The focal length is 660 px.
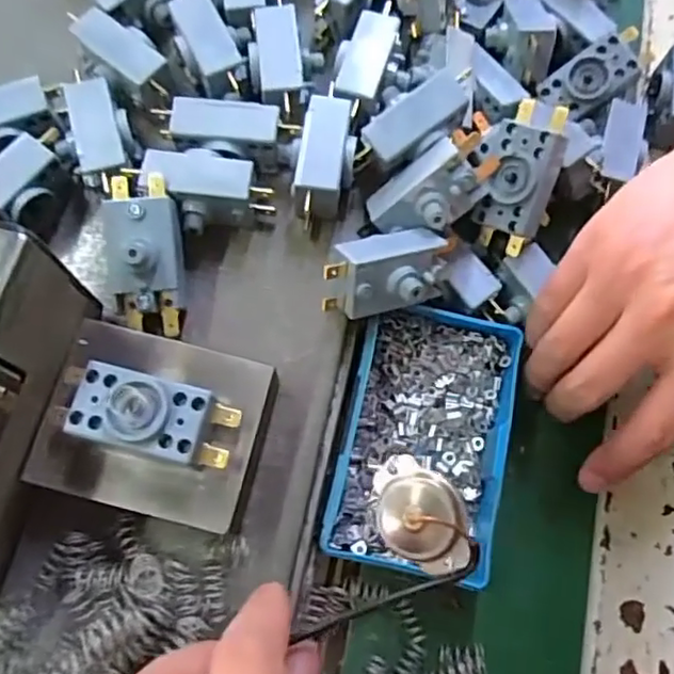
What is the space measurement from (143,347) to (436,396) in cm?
13.3

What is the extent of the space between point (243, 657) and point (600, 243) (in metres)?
0.196

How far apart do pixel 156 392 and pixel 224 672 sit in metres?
0.105

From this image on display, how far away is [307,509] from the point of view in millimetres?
274

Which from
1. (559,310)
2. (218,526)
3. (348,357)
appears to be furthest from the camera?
(348,357)

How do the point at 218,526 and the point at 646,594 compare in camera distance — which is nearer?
the point at 218,526

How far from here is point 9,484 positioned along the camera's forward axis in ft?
0.776

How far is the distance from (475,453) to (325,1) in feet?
0.733

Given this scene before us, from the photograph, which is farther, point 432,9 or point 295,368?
point 432,9

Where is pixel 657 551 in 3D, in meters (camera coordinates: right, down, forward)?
(0.143, 0.096, 0.293)

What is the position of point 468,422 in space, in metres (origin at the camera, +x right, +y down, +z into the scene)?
(0.061, 0.039, 0.301)

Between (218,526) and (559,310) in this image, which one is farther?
(559,310)

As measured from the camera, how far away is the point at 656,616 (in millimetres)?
285

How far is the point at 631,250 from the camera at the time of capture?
0.816ft

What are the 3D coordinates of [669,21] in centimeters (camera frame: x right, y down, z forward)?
(19.3, -18.3, 38.0)

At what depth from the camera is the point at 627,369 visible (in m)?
0.253

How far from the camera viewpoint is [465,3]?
350 mm

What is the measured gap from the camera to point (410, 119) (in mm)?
286

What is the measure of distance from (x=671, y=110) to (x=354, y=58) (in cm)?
16.7

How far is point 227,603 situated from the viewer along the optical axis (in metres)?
0.251

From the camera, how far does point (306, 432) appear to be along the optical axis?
27.6cm

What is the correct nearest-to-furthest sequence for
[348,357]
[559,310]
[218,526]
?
[218,526] → [559,310] → [348,357]

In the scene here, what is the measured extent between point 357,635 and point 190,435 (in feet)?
0.406
